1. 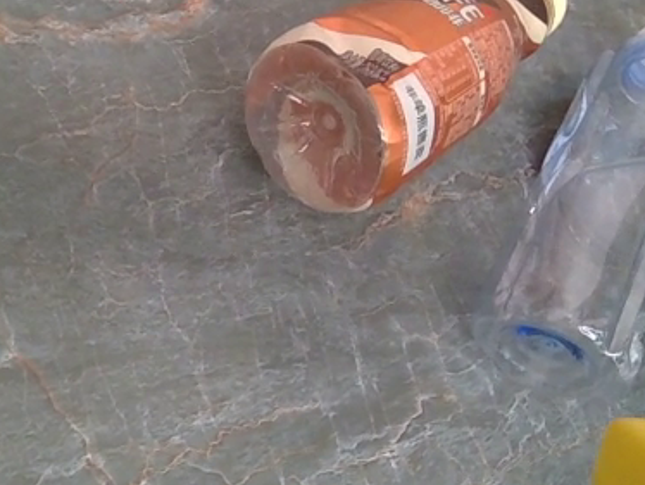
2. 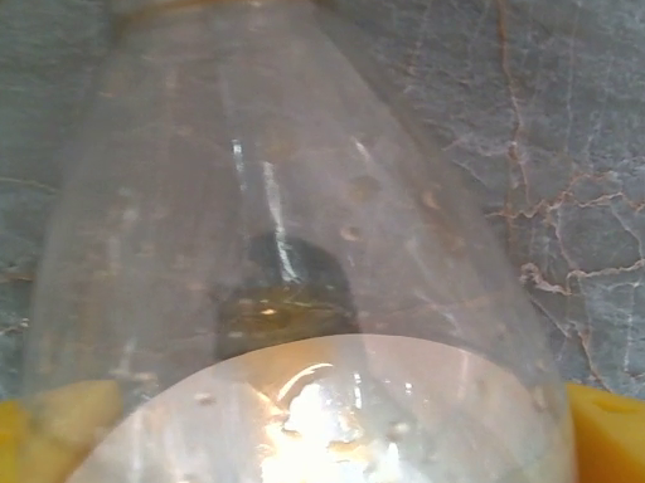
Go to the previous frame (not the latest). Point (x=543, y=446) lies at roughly 27.3 centimeters from the camera.
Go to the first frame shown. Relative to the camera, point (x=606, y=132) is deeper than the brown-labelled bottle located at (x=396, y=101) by 8.6 centimeters.
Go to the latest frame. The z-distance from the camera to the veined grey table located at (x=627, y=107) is 10.8 centimeters.
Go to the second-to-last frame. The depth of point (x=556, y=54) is 33.4 centimeters.
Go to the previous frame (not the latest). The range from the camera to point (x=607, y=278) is 23.6 centimeters.
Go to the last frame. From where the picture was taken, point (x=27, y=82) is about 8.6 centimeters away.
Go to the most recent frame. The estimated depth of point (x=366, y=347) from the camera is 6.3 centimeters.
